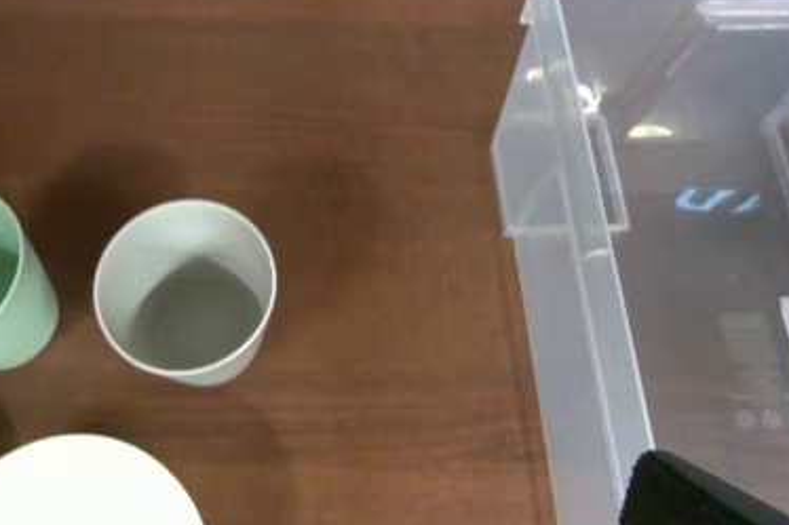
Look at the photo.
what's the forward distance to the white cup near x=184, y=287 from the fingertips along the gripper's axis
Use metres.
=> 0.255 meters.
Looking at the image, how far left or right of the fingertips is the container near x=737, y=144 in metres?
=> 0.262 meters right.
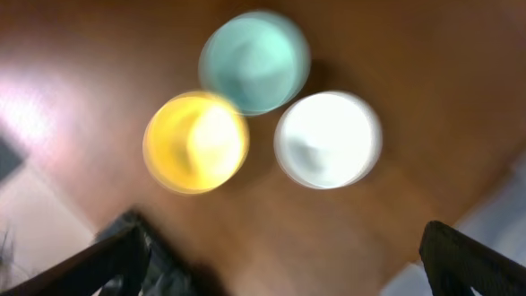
what's the forward distance to the pale blue-green bowl near x=255, y=57 from the fingertips along the gripper's axis
Use metres.
=> 0.346 meters.
Looking at the image, how far left or right of the fingertips is the pale blue-green bowl near x=255, y=57 in metres?
=> 0.046 meters left.
